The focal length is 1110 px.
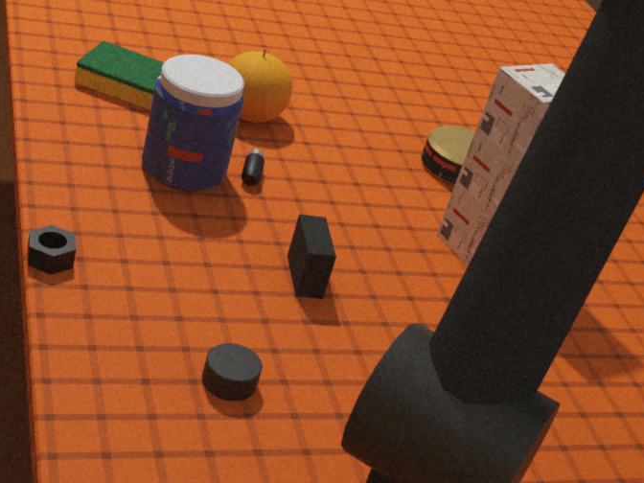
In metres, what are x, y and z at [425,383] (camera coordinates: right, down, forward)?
(0.055, 0.075, 0.586)

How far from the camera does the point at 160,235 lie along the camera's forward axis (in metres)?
1.027

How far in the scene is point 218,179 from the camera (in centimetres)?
110.5

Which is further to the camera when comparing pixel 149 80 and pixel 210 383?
pixel 149 80

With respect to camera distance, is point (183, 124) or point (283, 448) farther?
point (183, 124)

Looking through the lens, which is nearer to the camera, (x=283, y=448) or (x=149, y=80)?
(x=283, y=448)

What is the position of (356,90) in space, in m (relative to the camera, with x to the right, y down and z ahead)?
(0.043, -0.186, 1.370)

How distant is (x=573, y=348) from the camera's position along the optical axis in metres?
1.045

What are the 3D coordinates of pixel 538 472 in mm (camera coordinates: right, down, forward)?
(174, 186, 895)

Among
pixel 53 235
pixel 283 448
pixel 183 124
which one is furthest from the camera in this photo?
pixel 183 124

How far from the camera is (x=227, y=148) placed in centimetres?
108.6

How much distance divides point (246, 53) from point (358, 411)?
0.699 m

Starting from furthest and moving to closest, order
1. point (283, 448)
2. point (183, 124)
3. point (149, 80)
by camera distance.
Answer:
1. point (149, 80)
2. point (183, 124)
3. point (283, 448)

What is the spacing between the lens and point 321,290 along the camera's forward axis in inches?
39.48

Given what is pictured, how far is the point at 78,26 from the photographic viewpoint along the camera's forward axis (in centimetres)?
132.3

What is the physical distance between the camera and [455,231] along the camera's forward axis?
3.677 feet

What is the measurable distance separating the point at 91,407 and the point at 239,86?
0.368 m

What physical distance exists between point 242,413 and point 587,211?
0.396 m

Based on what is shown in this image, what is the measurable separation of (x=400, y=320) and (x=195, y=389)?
0.737 feet

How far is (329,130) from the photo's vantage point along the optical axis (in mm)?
1269

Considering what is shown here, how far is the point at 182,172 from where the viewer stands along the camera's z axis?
1077mm

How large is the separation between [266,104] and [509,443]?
698 mm

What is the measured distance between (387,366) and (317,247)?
40.0 centimetres
